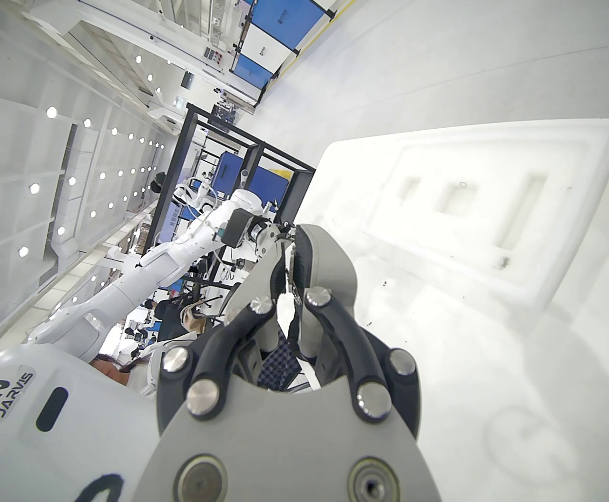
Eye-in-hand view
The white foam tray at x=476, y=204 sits 30.1 cm from the camera.
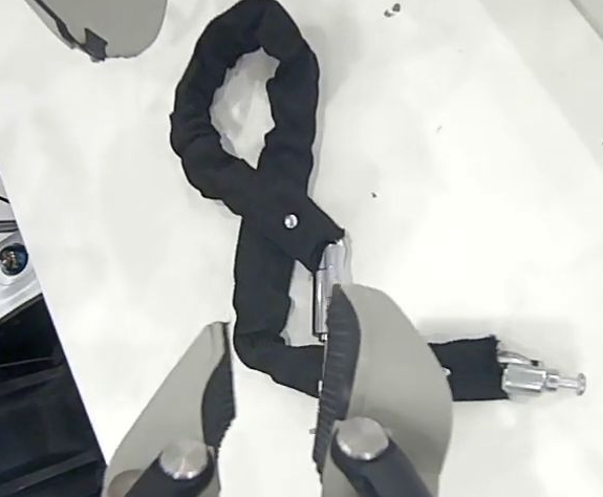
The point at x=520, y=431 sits 24.2 cm from the camera.
